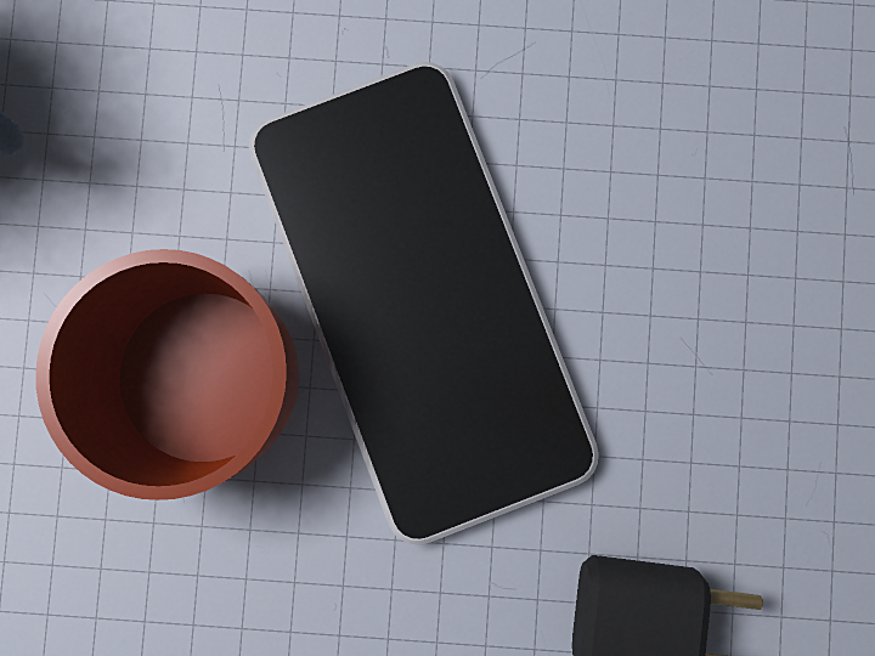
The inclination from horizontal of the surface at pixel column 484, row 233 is 0 deg.
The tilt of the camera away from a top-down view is 4 deg.
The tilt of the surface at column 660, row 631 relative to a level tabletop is 0 deg.
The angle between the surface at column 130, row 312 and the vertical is 6 deg.
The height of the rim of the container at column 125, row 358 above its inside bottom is 5 cm.
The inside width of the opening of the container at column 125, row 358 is 6 cm.
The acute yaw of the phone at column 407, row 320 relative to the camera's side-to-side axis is 69 deg.
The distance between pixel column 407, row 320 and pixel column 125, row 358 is 9 cm.
